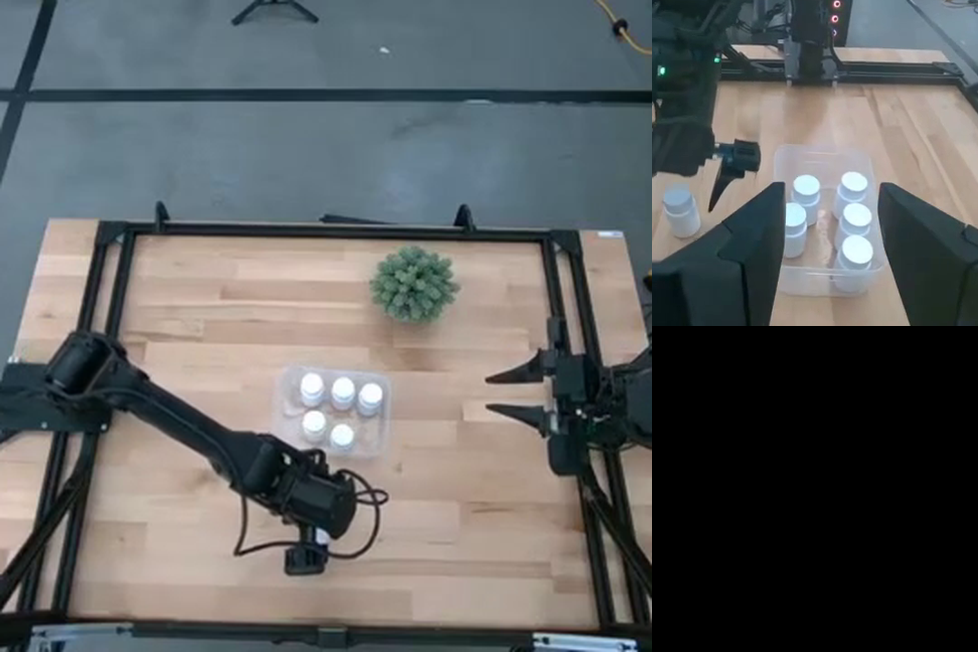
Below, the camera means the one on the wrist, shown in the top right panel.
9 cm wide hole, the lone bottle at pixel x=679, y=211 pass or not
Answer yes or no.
yes
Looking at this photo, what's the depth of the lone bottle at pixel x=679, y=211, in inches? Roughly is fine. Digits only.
16
